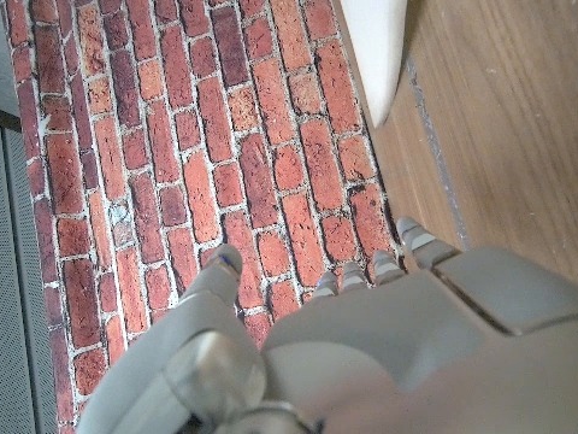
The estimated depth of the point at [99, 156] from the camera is 67.4cm.
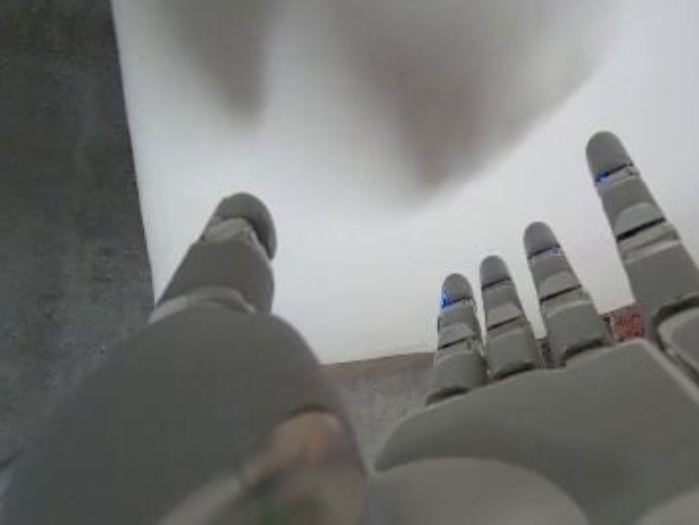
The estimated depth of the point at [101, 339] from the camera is 81.8cm.
